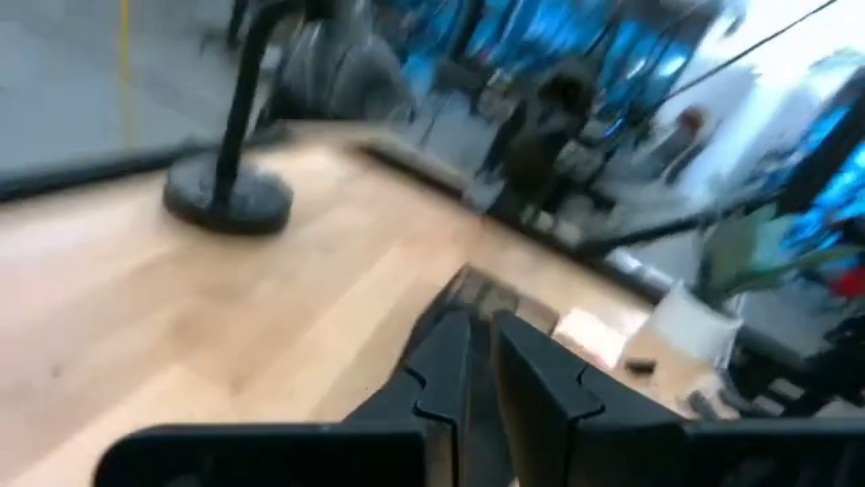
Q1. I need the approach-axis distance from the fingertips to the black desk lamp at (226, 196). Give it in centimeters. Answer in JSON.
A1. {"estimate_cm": 33.8}

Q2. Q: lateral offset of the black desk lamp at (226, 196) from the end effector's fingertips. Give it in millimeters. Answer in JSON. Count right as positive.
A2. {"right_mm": -225}

